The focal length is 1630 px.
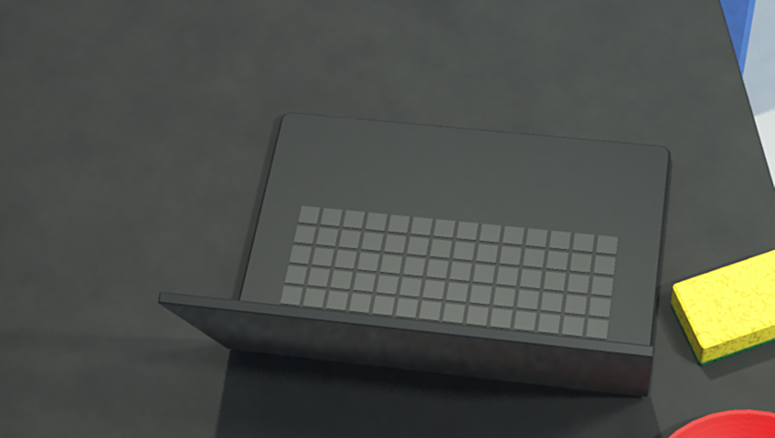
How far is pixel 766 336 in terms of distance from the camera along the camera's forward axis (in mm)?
1256

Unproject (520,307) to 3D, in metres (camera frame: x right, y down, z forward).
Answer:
(0.106, 0.071, 1.292)

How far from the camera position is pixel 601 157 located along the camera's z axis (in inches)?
53.38

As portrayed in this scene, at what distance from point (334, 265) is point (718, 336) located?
1.029ft

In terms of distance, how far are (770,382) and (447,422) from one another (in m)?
0.252

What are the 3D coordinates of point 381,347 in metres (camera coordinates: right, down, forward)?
(-0.004, 0.093, 1.173)

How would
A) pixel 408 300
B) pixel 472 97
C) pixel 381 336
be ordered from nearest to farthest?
pixel 381 336 → pixel 408 300 → pixel 472 97

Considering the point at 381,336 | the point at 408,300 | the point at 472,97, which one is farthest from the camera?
the point at 472,97

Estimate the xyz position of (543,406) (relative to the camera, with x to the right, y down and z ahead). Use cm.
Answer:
(12.1, 14.6, 126.2)

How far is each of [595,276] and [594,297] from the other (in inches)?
0.74

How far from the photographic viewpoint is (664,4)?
1.443 meters

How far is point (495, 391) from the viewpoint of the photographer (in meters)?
1.272

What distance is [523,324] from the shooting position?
1.284m

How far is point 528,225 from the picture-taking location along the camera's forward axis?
4.362 feet

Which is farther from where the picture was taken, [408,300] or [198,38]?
[198,38]

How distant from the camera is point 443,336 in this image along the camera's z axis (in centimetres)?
108.0

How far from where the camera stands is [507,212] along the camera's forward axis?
1338mm

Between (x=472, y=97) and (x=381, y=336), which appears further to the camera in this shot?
(x=472, y=97)

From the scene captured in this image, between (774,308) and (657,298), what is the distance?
0.097 meters

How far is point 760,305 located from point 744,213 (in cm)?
10.9

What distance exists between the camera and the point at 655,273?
1.297 meters

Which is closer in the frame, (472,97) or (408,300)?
(408,300)
